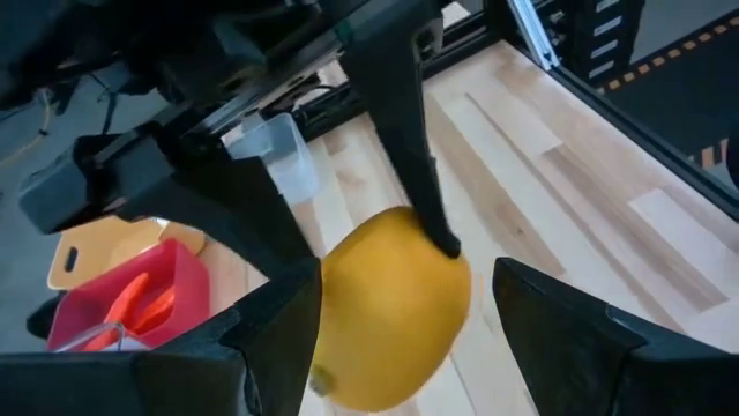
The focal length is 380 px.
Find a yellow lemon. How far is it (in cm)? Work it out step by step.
Position in the image: (396, 287)
Endpoints: (313, 386), (439, 251)
Size in pixels = sqrt((439 - 313)^2 + (386 - 251)^2) = 185 px
Physical size: about 5.7 cm
Distance = focal length * physical size / size in pixels = 380 * 5.7 / 185 = 11.7 cm
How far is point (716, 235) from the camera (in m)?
0.319
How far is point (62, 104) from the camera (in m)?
3.576
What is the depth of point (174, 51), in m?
0.104
